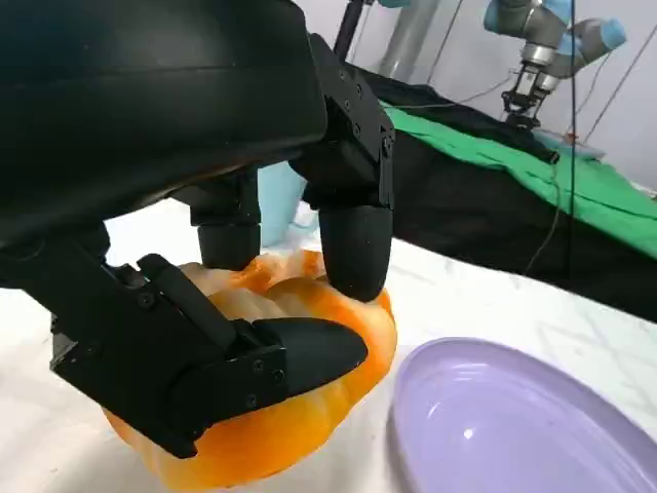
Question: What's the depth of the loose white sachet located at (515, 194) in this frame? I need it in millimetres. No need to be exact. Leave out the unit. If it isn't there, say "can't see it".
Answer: can't see it

Question: How far does the spot at (376, 21) lie from the point of view of this shot? I need it in millimetres. No need to be exact. Leave out the unit.
Answer: 1665

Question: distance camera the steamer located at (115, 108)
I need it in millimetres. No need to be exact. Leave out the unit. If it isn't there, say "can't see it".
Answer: can't see it

Question: Give a pixel on the lilac plate, and its distance along the optical axis in millimetres. If it isn't there, say "can't see it".
Answer: (513, 420), 279 millimetres

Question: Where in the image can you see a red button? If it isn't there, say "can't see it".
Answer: can't see it

Question: Which of the two, the spot at (453, 458) or the spot at (495, 130), is further from the camera?
Answer: spot at (495, 130)

